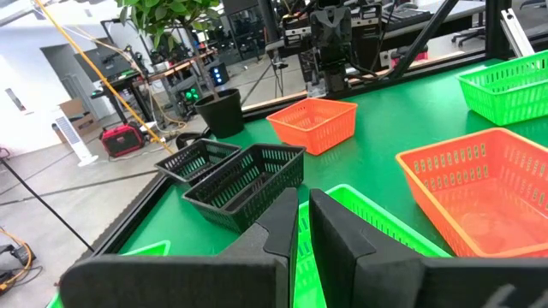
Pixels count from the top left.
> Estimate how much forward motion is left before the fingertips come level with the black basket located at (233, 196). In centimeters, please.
30.4 centimeters
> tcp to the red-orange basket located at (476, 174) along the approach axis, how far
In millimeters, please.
194 millimeters
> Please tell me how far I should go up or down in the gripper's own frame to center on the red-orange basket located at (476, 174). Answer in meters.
0.071 meters down
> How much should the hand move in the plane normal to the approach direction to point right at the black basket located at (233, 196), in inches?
3.2 inches left, 6.2 inches down
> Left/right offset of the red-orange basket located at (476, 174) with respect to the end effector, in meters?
0.219 meters right
